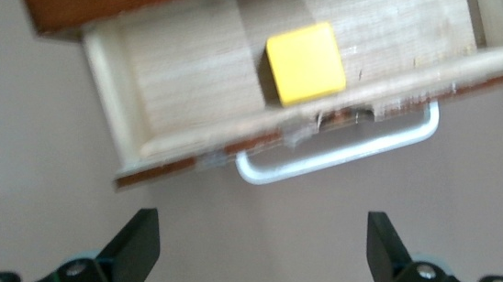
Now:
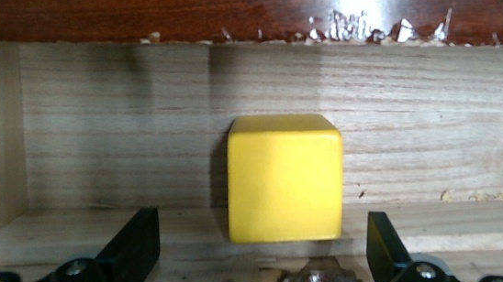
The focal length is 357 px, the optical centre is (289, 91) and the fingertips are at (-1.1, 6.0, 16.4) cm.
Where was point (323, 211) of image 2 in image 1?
[332, 72]
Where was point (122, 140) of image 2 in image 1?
[200, 77]
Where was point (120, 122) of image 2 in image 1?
[196, 66]
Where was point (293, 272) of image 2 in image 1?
[324, 111]
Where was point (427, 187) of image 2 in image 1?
[402, 58]
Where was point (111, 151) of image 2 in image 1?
[195, 85]
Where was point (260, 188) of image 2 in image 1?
[293, 66]
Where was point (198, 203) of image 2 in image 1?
[257, 105]
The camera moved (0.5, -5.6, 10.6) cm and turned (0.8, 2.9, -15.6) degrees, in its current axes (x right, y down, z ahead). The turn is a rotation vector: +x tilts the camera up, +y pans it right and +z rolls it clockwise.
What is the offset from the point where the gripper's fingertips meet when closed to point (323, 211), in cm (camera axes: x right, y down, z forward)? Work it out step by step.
Match in image 1: (332, 72)
Lens distortion: small
Corrected for the turn = (332, 72) rotated by (-0.8, -2.9, 15.6) degrees = (317, 87)
Shift in y = 87 − 211 = -124 px
Pixels from centre = 87 − 91 = -4 px
Depth = (focal length × move down − pixels from centre × move ahead) / shift = (357 × (-5.6) − (-4) × 10.6) / (-124) = (-1999.2 − (-42.4)) / (-124) = -1956.8 / (-124) = 15.8 cm
Right of the camera = (x − centre x) × depth / focal length = (323 − 289) × 15.8 / 357 = 1.5 cm
Down from the camera = (y − centre y) × depth / focal length = (211 − 91) × 15.8 / 357 = 5.3 cm
Offset = (right, down, depth) − fingertips = (1.5, 5.3, 15.8) − (-1.1, 6.0, 16.4) = (2.6, -0.7, -0.6) cm
Between the fingers? maybe
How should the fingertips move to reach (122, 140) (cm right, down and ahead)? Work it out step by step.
Match in image 1: (200, 77)
Lens distortion: small
Corrected for the turn = (200, 77) rotated by (-0.8, -2.9, 15.6) degrees = (187, 56)
Shift in y = 56 − 140 = -84 px
Pixels from centre = 56 − 91 = -35 px
Depth = (focal length × move down − pixels from centre × move ahead) / shift = (357 × (-5.6) − (-35) × 10.6) / (-84) = (-1999.2 − (-371)) / (-84) = -1628.2 / (-84) = 19.4 cm
Right of the camera = (x − centre x) × depth / focal length = (122 − 289) × 19.4 / 357 = -9.1 cm
Down from the camera = (y − centre y) × depth / focal length = (140 − 91) × 19.4 / 357 = 2.7 cm
Offset = (right, down, depth) − fingertips = (-9.1, 2.7, 19.4) − (-1.1, 6.0, 16.4) = (-8.0, -3.3, 3.0) cm
Between the fingers? no
